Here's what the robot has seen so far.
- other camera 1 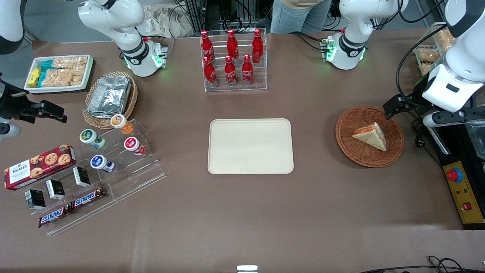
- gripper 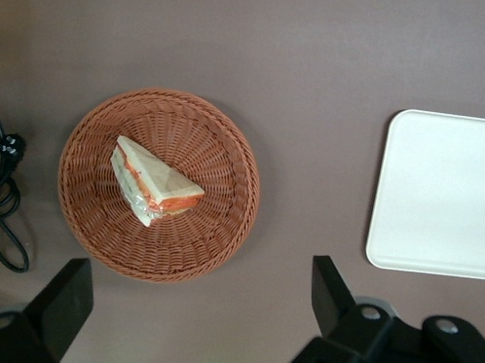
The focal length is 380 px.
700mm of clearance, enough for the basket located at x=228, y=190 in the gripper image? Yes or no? yes
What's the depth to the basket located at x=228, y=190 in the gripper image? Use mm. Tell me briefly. 590mm.
